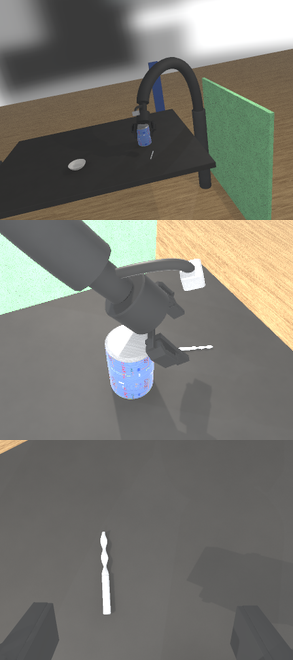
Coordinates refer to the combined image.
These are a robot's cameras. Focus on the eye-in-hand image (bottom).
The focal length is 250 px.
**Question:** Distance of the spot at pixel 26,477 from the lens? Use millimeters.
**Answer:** 244 mm

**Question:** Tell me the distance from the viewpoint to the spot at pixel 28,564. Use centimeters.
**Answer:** 22.0 cm

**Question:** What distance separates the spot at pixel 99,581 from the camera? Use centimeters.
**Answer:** 21.0 cm

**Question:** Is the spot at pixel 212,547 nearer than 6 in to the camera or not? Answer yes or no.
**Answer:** no

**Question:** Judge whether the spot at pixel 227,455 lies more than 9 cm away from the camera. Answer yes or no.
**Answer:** yes

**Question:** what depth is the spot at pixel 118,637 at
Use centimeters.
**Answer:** 19.7 cm

